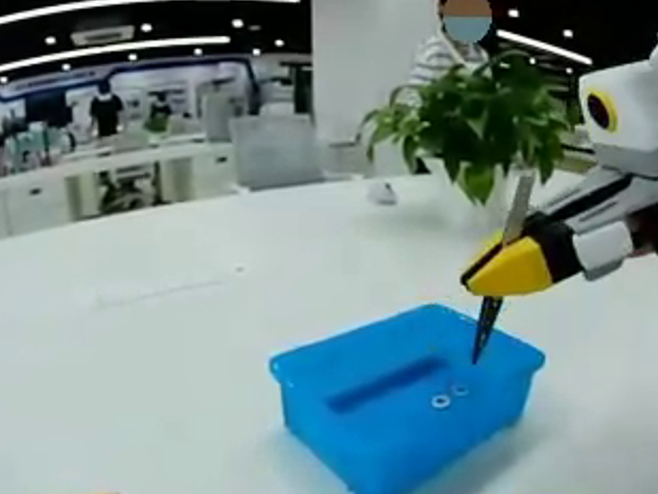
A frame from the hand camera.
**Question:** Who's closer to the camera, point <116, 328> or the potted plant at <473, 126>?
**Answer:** Point <116, 328>

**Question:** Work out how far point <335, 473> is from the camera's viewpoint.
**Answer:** Roughly 10.1 inches

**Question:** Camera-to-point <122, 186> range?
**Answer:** Roughly 168.5 inches

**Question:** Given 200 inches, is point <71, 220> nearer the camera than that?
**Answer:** Yep

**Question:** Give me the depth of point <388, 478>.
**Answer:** Roughly 8.9 inches

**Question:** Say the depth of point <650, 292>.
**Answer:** Roughly 20.8 inches

